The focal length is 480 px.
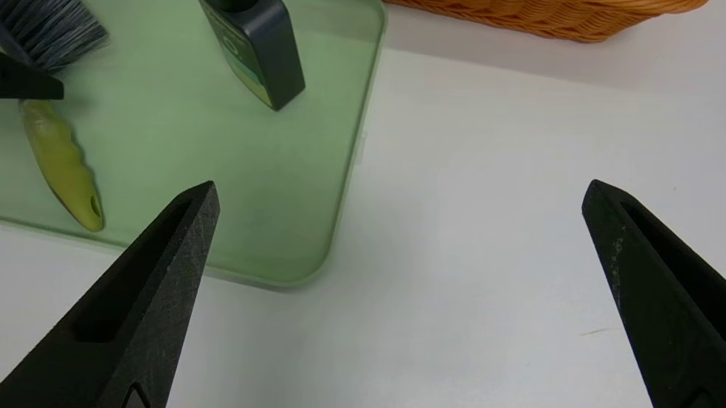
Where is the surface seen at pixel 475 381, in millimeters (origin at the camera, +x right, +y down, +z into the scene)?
(78, 124, 329)

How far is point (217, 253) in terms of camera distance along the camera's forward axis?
0.359m

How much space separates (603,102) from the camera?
0.400 metres

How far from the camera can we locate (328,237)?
0.363 m

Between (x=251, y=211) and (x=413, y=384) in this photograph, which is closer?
(x=413, y=384)

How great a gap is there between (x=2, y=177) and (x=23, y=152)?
2.6 centimetres

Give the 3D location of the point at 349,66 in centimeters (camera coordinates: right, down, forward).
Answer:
(-1.2, -11.7, 41.1)

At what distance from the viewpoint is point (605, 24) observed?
1.236 ft

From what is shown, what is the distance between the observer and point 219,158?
1.261 ft

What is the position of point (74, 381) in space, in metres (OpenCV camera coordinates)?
(-0.039, 0.024, 0.064)

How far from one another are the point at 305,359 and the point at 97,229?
0.611 feet

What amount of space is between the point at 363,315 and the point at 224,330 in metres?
0.101

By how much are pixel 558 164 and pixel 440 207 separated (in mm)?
101

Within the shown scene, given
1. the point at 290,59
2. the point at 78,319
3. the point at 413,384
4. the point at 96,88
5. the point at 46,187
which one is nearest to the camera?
the point at 78,319

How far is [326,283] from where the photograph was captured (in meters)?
0.353

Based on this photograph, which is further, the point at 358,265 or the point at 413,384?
the point at 358,265

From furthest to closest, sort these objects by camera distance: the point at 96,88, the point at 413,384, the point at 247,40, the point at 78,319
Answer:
the point at 96,88
the point at 413,384
the point at 247,40
the point at 78,319

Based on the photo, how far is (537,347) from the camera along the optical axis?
1.102ft

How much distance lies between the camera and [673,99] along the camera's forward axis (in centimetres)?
40.0

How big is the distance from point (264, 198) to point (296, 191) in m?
0.025

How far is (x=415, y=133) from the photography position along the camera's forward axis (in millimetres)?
392

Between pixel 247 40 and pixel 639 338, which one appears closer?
pixel 639 338

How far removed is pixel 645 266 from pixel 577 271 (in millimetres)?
290
